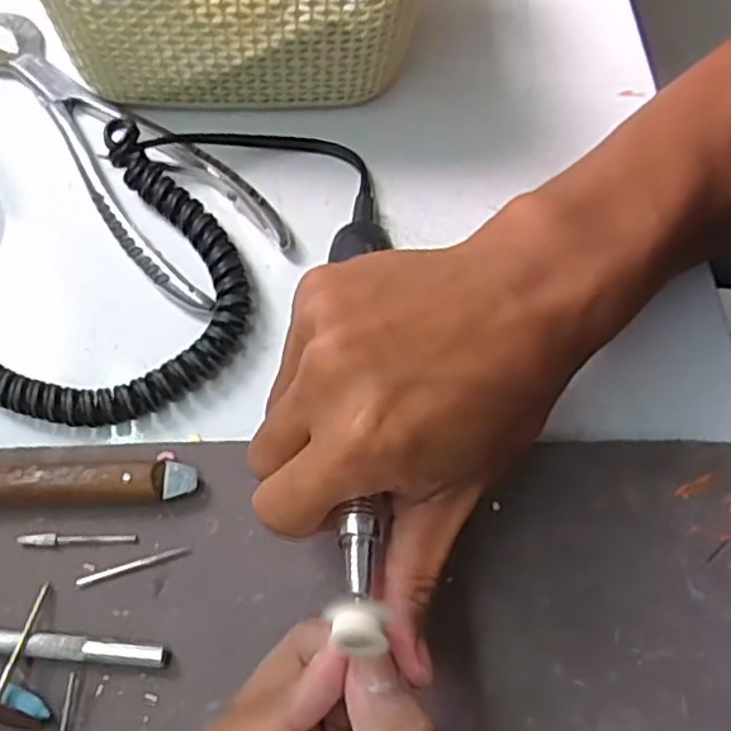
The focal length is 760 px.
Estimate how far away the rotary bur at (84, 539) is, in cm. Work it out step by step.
Endpoints: (16, 539), (138, 539)
Actual size ≈ 4.5 cm
Size in the image = 138 - 16 = 122 px
Depth = focal length × actual size / size in the image = 760 × 4.5 / 122 = 28.0 cm
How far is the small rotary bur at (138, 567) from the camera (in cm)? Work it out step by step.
Endpoints: (75, 585), (189, 549)
Actual size ≈ 4.4 cm
Size in the image = √((189 - 75)² + (585 - 549)²) = 120 px
Depth = focal length × actual size / size in the image = 760 × 4.4 / 120 = 27.9 cm
